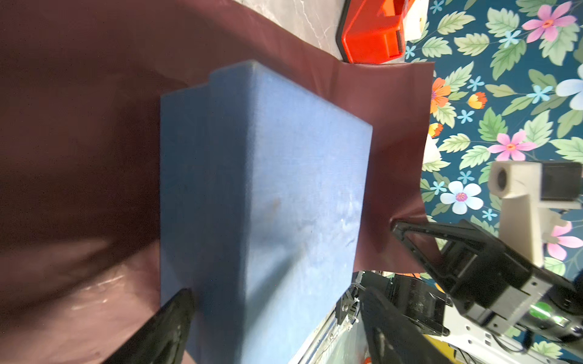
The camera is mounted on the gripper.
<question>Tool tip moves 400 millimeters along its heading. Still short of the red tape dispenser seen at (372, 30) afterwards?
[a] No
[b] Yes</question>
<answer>a</answer>
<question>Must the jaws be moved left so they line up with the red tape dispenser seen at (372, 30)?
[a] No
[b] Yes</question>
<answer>a</answer>
